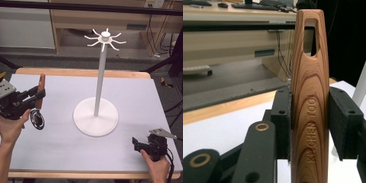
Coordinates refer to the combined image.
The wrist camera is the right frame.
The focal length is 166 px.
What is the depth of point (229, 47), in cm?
142.2
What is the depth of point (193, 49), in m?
1.28
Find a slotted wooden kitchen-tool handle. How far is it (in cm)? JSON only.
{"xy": [309, 94], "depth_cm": 9.3}
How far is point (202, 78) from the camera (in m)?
1.82
